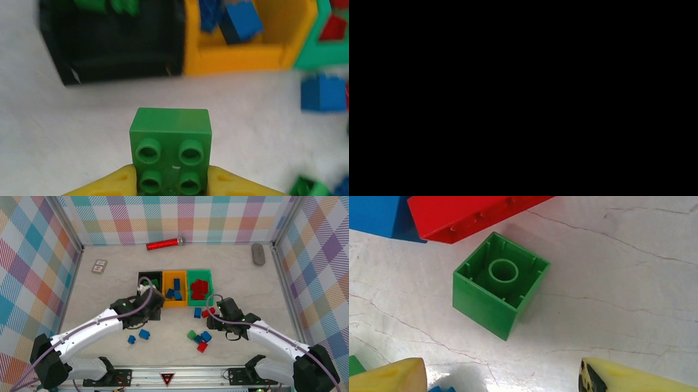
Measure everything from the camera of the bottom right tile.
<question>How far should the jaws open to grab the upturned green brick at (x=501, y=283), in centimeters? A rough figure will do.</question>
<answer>approximately 3 centimeters</answer>
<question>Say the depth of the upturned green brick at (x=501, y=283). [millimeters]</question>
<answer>approximately 120 millimeters</answer>
